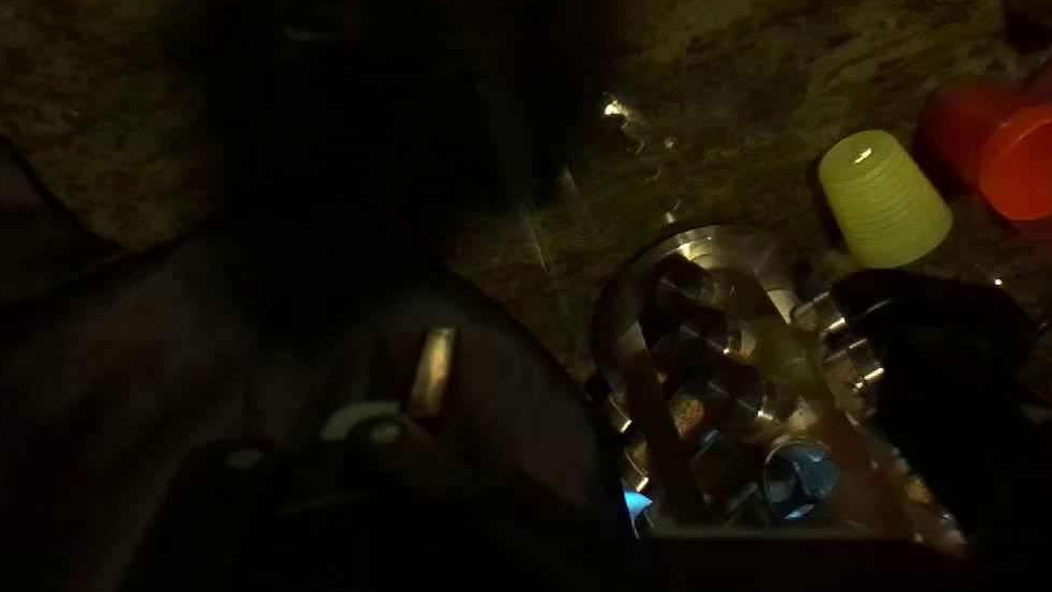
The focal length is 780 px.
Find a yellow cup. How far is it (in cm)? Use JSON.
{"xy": [885, 200], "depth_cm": 56.5}
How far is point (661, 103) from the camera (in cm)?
56.0
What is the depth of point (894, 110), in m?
0.592
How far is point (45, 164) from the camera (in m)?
0.524
